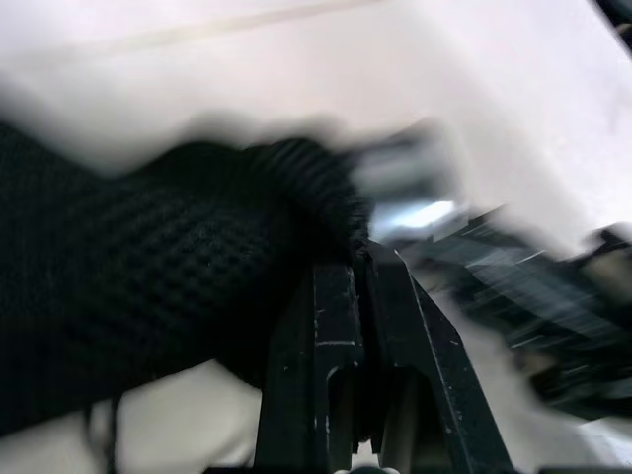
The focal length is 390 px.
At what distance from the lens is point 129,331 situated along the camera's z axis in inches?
2.78

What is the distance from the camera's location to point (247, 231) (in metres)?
0.082

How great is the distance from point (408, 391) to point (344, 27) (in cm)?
24.5

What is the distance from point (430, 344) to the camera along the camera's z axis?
63 millimetres

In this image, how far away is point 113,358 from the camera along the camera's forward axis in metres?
0.070

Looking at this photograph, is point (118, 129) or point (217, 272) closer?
point (217, 272)

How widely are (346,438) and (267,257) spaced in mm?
38

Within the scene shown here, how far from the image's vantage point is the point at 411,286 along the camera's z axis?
0.072 m

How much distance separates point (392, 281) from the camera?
72 millimetres

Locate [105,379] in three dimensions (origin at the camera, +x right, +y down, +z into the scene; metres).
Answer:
(-0.038, 0.026, 0.070)

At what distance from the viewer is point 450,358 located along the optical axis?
0.062m

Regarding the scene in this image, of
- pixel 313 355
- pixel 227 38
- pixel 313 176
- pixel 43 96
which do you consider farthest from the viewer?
pixel 227 38

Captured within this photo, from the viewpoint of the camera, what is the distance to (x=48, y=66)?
0.149 metres

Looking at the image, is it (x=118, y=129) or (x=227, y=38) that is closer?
(x=118, y=129)

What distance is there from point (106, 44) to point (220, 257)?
0.141m

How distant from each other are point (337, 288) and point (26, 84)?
0.486 ft

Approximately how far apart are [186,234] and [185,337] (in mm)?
20

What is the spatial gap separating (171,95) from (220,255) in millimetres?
121

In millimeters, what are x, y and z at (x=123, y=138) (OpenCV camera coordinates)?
(-75, -39, 151)

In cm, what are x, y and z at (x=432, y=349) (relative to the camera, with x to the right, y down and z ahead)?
(1.8, 1.8, 6.2)

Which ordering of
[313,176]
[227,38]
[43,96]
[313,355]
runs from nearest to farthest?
[313,355], [313,176], [43,96], [227,38]

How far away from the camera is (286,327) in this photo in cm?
6.6

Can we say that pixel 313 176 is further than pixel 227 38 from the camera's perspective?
No
